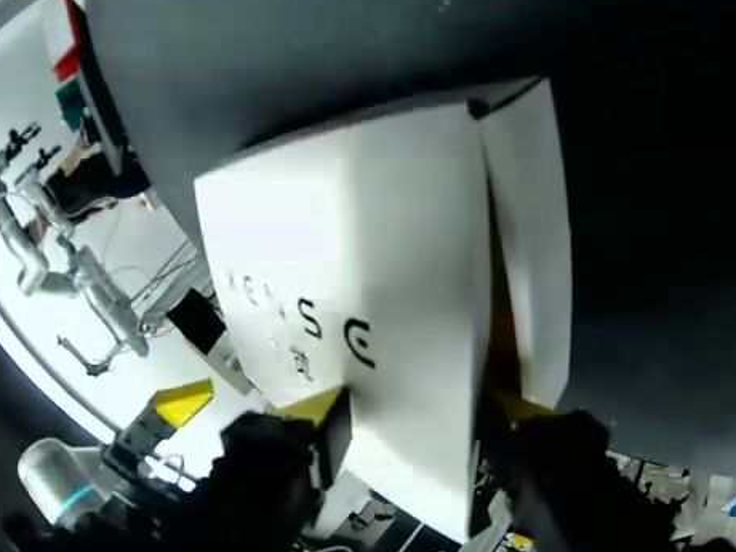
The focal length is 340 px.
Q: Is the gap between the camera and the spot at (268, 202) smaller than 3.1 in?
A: nope
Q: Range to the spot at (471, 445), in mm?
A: 92 mm
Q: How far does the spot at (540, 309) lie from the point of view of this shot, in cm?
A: 8.3 cm
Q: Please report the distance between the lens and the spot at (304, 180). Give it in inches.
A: 3.8 in
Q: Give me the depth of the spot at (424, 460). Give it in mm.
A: 111 mm
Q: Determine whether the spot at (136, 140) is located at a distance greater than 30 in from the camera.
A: nope
